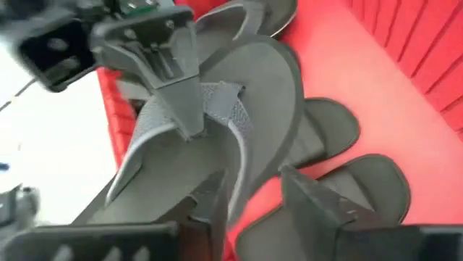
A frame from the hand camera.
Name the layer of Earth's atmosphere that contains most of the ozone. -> The stratosphere
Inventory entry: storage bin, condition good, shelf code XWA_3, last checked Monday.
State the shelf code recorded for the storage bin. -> XWA_3
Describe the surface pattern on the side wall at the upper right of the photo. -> The wall is lined with parallel raised ribs.
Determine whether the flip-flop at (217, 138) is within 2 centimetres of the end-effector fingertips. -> No
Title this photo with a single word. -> Slippers
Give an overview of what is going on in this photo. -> Several dark grey slippers lie in a red container with a pale surface beside it. A black and grey gripper reaches in from above, close to the strap of one slipper. More dark mechanical parts are blurred along the bottom edge.
